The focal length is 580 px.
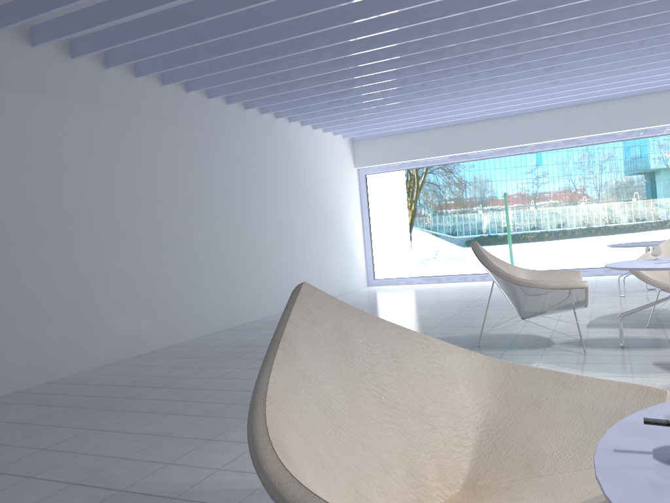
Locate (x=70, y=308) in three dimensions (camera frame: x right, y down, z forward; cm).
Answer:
(-202, 44, 444)

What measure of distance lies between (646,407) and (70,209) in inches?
168

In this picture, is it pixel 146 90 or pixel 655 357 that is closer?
pixel 655 357

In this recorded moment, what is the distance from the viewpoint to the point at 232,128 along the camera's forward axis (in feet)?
21.5

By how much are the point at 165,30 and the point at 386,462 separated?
3.80 metres

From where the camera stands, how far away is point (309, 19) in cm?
447

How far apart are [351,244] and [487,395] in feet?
25.9

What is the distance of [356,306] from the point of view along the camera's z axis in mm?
7221

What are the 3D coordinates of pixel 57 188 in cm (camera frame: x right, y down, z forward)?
(-211, -48, 440)

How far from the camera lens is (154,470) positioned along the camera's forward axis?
2314 millimetres

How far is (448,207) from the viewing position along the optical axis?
1086 centimetres

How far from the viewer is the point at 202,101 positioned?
6.09 meters

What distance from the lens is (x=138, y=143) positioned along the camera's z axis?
17.1ft

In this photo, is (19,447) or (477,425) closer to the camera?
(477,425)

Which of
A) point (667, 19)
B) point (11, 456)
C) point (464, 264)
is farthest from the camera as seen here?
point (464, 264)

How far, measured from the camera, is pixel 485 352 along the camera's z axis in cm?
397

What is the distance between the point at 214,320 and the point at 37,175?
238cm

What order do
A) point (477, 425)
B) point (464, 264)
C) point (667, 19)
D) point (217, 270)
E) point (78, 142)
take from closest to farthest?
1. point (477, 425)
2. point (78, 142)
3. point (667, 19)
4. point (217, 270)
5. point (464, 264)

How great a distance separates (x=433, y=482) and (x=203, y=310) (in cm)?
480

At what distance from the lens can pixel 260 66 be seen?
5.48 m

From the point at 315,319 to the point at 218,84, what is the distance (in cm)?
479

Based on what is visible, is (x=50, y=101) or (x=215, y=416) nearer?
(x=215, y=416)

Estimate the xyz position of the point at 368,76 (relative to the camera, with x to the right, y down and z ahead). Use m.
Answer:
(0.36, -1.85, 6.14)
